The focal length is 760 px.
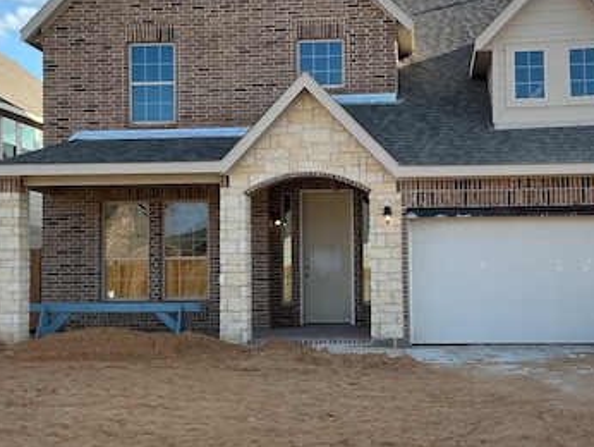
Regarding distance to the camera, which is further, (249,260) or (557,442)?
(249,260)

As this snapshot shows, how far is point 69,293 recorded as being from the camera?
14649 millimetres

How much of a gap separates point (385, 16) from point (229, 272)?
18.6 ft

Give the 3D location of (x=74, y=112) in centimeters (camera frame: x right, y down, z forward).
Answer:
(-422, -212, 1483)

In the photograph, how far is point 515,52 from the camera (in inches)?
515

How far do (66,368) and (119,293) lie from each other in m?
3.64

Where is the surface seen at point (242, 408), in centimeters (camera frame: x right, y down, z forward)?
(-58, 200, 832)

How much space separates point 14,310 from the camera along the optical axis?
526 inches

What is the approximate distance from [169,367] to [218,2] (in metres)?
7.19

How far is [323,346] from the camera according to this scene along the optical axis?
12.3 meters

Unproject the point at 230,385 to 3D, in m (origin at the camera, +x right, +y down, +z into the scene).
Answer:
(-0.81, 2.02, 9.55)

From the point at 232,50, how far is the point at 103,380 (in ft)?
22.9

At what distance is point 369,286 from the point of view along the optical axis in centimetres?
1355

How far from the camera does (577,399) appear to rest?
827 cm

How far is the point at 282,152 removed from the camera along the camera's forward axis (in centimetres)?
1256

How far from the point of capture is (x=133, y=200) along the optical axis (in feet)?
48.0

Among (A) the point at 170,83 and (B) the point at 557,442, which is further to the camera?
(A) the point at 170,83

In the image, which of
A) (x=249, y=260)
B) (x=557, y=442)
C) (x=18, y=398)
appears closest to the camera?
(x=557, y=442)

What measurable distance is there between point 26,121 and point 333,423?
50.6 ft

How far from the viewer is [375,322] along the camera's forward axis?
1236 cm

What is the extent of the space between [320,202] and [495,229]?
3809 mm

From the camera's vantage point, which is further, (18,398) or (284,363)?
(284,363)

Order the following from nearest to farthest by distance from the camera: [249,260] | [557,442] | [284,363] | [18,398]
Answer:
[557,442], [18,398], [284,363], [249,260]
